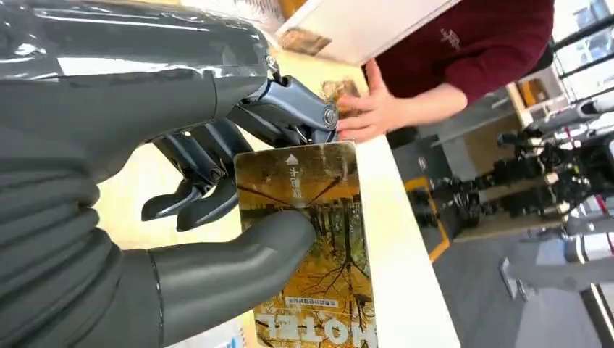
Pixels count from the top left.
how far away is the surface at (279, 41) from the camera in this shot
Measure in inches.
14.8 inches
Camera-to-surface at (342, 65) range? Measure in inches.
19.3 inches
